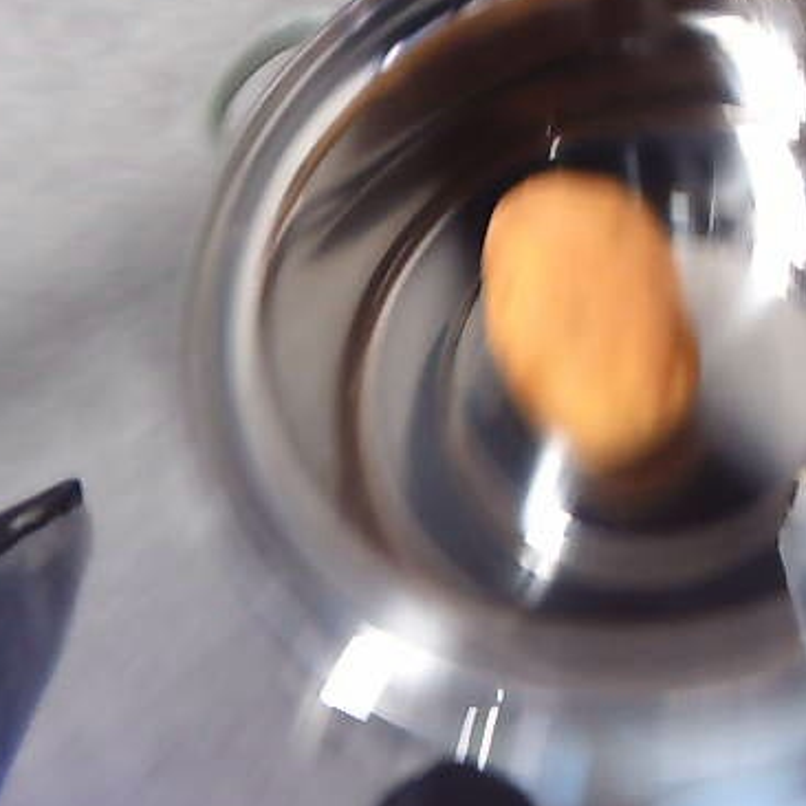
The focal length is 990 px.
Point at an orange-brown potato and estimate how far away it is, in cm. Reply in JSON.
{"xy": [591, 342], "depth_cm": 27.3}
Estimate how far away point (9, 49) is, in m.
0.559
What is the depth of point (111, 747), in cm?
36.3
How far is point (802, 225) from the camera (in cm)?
32.9
